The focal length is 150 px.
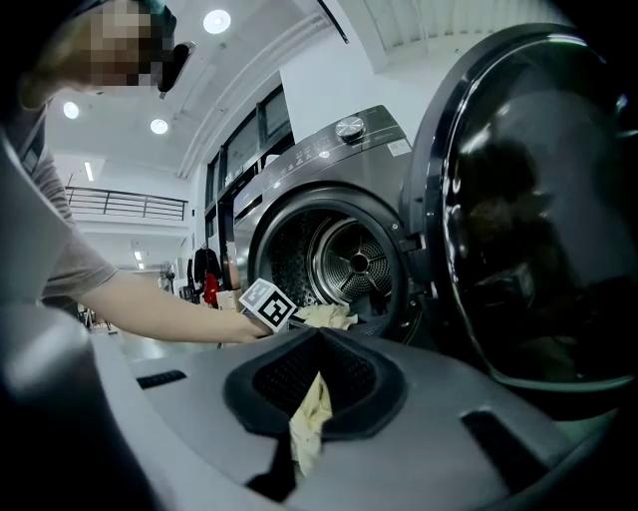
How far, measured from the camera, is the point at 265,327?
0.261 meters

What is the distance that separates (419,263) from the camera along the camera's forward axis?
0.603 feet

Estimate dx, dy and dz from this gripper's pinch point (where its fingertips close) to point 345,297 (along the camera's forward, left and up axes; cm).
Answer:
(67.8, -15.4, -18.7)

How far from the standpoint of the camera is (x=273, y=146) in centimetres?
205.5

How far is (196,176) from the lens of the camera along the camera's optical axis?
3.612m

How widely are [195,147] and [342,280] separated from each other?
5624 millimetres

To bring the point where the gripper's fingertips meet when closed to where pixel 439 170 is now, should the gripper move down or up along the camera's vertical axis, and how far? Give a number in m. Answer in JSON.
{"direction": "up", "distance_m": 0.147}

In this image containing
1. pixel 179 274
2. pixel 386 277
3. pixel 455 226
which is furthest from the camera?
pixel 179 274

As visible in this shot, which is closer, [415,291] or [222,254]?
[415,291]

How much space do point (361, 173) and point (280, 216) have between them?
233mm

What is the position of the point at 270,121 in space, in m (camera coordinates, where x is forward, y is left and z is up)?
(2.490, 1.016, 2.825)

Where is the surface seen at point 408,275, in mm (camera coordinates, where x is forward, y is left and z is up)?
(238, -158, -39)

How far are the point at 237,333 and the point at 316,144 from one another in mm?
446

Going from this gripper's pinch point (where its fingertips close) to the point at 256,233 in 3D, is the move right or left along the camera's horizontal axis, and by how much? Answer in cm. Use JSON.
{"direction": "left", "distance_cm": 17.8}

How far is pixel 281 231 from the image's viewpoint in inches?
16.61

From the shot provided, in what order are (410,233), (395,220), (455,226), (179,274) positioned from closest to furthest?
1. (455,226)
2. (410,233)
3. (395,220)
4. (179,274)

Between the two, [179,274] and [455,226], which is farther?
[179,274]

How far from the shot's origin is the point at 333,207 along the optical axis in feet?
1.040

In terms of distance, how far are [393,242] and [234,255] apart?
11.348ft

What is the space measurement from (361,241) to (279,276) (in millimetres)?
442

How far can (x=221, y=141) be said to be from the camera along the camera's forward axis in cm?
323.9

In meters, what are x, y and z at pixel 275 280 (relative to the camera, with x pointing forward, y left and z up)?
(0.516, 0.152, -0.097)

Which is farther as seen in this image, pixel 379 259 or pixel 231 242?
pixel 231 242

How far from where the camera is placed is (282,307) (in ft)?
0.886

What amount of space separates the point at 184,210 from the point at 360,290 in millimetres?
5866

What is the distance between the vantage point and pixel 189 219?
3.695m

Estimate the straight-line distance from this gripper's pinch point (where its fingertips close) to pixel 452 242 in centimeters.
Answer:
15.3
